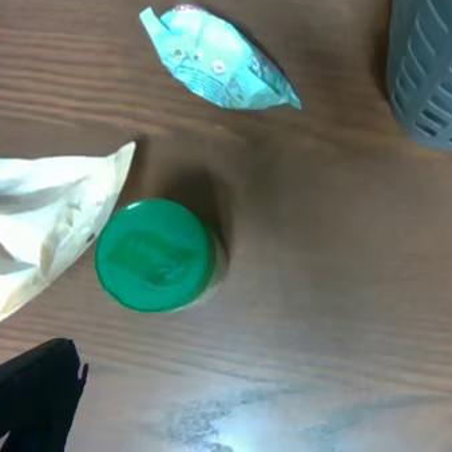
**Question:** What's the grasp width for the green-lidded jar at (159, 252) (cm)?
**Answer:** About 6.9 cm.

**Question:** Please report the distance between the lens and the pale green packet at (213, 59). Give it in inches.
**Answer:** About 12.6 in.

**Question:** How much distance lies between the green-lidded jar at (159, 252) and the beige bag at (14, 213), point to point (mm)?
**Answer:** About 123 mm.

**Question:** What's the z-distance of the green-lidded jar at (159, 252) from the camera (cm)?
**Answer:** About 24.8 cm.

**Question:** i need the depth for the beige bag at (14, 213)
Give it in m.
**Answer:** About 0.291 m.

